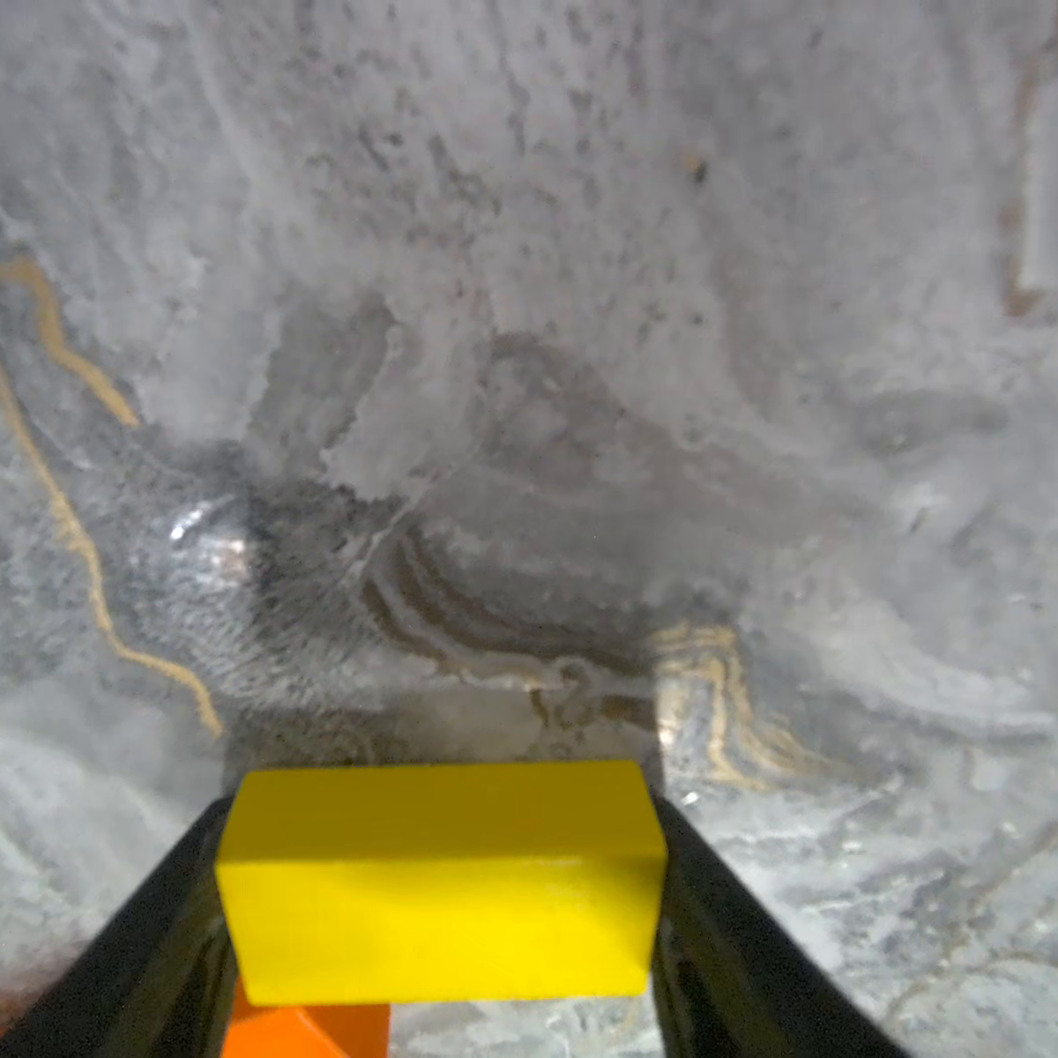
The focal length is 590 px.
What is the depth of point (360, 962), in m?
0.084
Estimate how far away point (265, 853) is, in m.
0.079
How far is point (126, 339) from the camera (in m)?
0.068
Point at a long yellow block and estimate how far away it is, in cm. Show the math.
Position in the image: (443, 883)
Endpoints: (221, 890), (663, 876)
Size in pixels = √((663 - 221)² + (890 - 876)²) = 442 px
Real size ≈ 5.9 cm
Distance from the camera = focal length · real size / size in pixels = 590 · 5.9 / 442 = 7.9 cm
